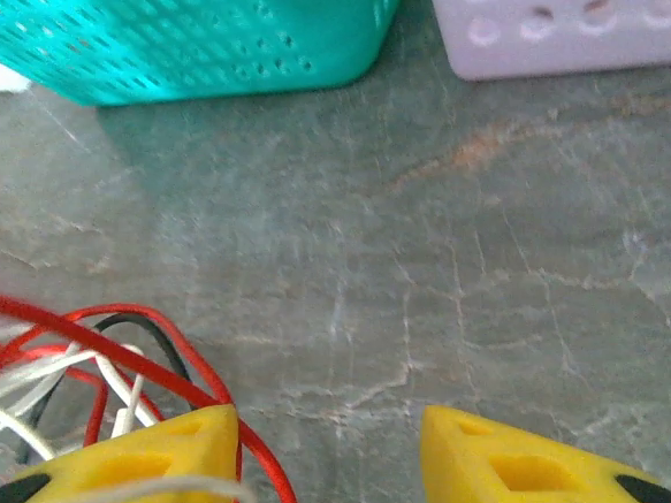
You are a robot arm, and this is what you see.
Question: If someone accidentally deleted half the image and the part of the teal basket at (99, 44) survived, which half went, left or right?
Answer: right

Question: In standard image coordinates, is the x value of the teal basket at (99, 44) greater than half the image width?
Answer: no

